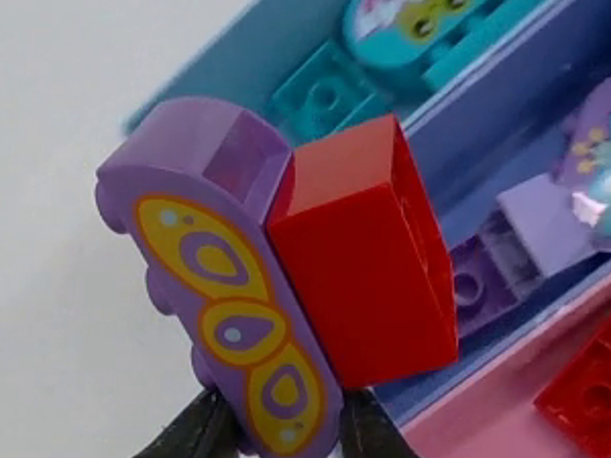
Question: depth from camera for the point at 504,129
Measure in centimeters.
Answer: Roughly 30.0 cm

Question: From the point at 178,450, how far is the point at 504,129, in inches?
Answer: Roughly 8.8 in

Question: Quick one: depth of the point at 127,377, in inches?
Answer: Roughly 14.4 in

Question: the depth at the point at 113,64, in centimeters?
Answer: Roughly 39.3 cm

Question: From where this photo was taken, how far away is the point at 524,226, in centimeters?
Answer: Roughly 25.5 cm

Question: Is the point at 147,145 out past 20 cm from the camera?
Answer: No

